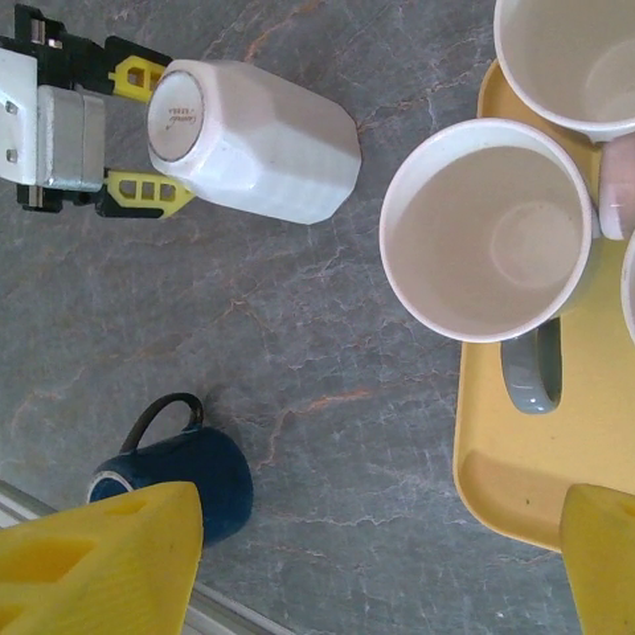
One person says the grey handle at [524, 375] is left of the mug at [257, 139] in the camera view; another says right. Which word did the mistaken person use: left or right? left
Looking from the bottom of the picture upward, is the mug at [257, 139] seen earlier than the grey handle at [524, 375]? no
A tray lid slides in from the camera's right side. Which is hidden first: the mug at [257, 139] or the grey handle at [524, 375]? the grey handle
